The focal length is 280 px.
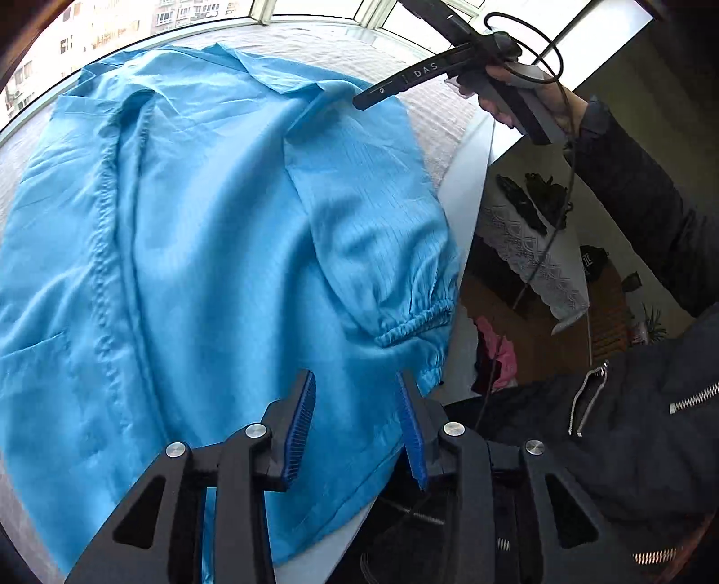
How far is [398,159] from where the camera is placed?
251 mm

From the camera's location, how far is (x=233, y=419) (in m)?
0.127

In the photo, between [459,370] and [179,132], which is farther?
[459,370]

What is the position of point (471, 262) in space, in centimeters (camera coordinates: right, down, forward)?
(41.1, -14.3, 91.8)

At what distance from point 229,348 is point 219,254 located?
0.189 feet

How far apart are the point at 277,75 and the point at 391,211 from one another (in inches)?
11.18

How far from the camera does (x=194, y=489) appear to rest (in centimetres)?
5.7

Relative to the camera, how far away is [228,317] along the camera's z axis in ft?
0.468

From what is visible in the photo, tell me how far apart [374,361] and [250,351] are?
0.075 m

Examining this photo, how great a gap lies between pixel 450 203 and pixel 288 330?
264mm

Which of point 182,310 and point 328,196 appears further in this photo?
point 328,196

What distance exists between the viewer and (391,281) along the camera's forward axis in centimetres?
18.5

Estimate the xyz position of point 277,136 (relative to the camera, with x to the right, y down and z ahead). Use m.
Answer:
(-0.071, -0.150, 0.209)

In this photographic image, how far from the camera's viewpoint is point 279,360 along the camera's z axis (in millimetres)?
145

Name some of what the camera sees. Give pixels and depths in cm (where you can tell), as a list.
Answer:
- bright blue garment (216, 252): 15.1 cm
- elastic cuff (413, 321): 18.1 cm
- lace cloth (530, 252)

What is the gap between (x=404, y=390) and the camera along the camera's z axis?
0.103 metres

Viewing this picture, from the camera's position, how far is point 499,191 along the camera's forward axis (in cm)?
72.1

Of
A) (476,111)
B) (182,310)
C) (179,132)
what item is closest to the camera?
(182,310)
